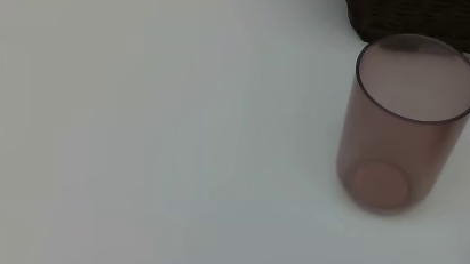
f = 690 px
(1) If this photo were flipped left-to-right, on which side would the mauve cup appear, right or left?
Solution: left
(2) To move the mauve cup closer to the middle of the picture, which way would it have to go, right or left?
Solution: left
